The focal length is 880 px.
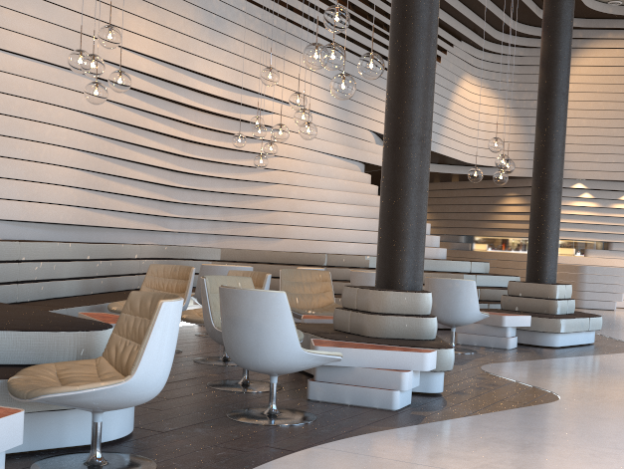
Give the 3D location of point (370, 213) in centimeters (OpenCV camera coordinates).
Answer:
(85, -30, 1269)

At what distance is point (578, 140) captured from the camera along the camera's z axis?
18.1 meters

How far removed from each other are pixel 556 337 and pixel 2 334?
7.08 m

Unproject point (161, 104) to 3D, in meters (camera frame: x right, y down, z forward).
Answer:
(-1.64, -1.42, 9.82)

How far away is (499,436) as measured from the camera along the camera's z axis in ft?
15.9

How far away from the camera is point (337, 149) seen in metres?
13.0

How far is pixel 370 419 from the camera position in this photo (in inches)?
204

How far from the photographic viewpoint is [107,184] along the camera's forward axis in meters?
9.25

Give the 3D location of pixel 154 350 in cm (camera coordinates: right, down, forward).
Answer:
(-65, 48, 369)

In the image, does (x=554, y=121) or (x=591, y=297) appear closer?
(x=554, y=121)

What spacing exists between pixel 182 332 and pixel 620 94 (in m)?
12.1

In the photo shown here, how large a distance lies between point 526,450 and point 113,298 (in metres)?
5.39

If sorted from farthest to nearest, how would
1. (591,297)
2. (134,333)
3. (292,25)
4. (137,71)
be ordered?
(591,297) > (292,25) > (137,71) > (134,333)

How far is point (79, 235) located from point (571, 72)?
40.8 feet

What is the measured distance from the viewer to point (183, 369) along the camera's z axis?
6829 millimetres

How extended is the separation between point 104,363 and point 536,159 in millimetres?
7672

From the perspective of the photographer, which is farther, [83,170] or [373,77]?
[83,170]

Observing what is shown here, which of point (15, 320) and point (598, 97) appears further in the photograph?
point (598, 97)

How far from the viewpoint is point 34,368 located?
3.99 meters

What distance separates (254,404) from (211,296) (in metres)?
1.03

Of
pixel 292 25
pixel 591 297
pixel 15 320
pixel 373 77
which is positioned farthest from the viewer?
pixel 591 297

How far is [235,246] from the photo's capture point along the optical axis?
1168 cm

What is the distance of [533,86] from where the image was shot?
18.4 metres
